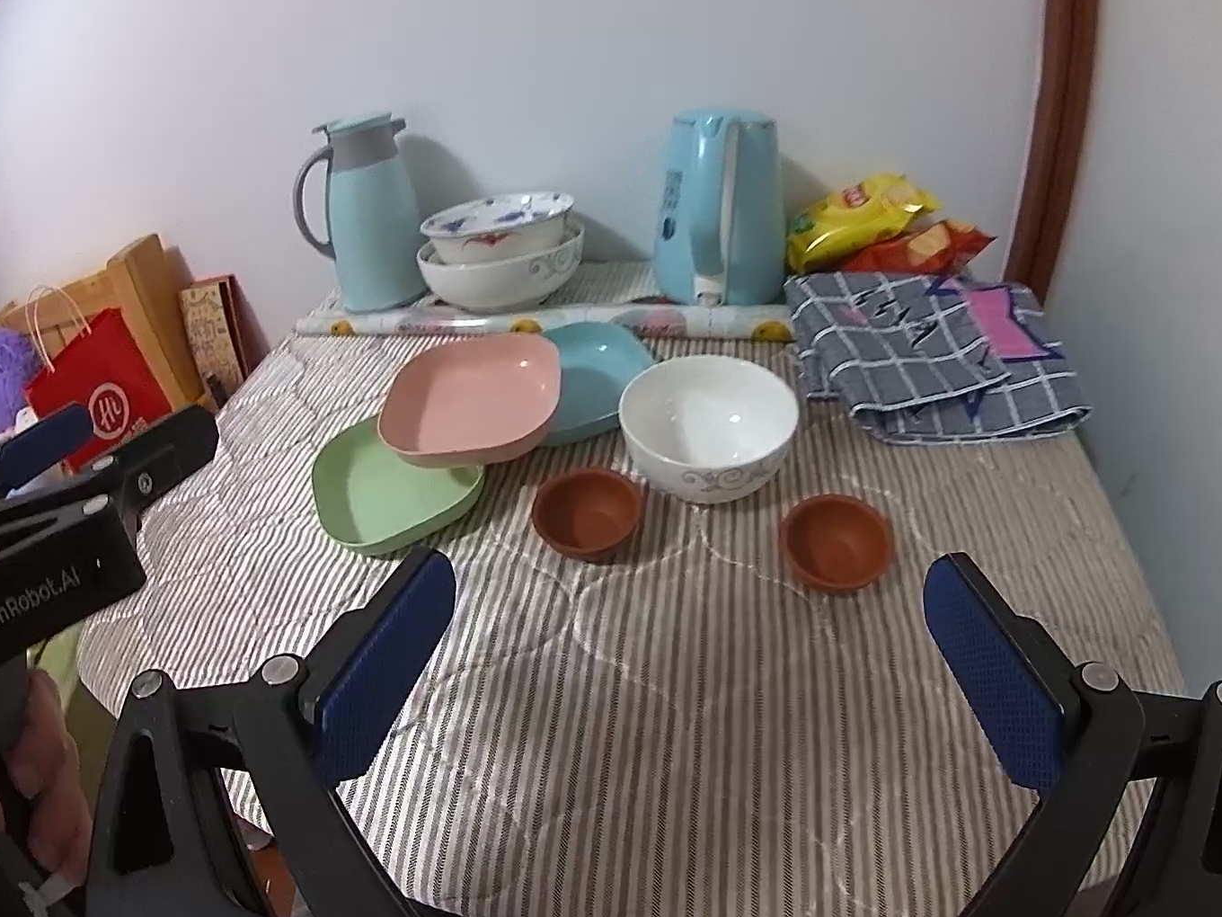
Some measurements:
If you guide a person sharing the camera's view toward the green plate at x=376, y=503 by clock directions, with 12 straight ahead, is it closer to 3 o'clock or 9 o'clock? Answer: 9 o'clock
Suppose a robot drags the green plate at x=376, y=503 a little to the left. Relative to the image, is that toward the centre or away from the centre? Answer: away from the centre
